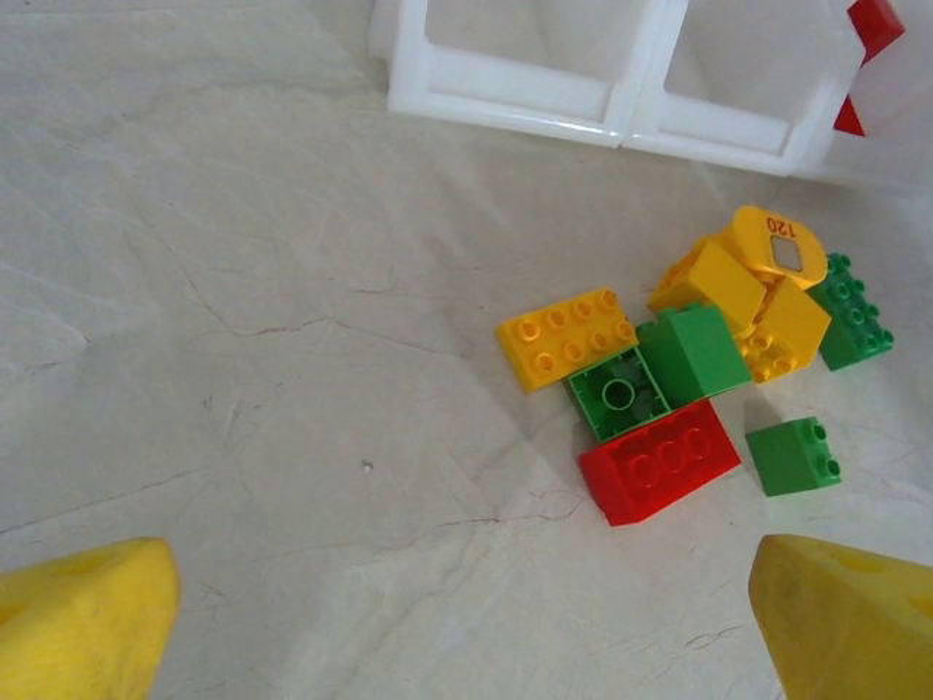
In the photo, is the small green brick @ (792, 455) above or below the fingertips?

Above.

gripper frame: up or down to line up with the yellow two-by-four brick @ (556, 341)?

Down.

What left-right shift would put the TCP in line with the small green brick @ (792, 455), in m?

0.153 m right.

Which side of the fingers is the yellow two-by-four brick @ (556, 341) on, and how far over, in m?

0.042 m right.

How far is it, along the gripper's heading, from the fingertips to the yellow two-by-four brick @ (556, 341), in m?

0.157 m.

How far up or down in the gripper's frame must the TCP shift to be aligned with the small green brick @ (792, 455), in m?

0.085 m down.

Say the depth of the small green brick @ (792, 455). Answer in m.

0.261 m.

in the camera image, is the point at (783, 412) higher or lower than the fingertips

Higher.

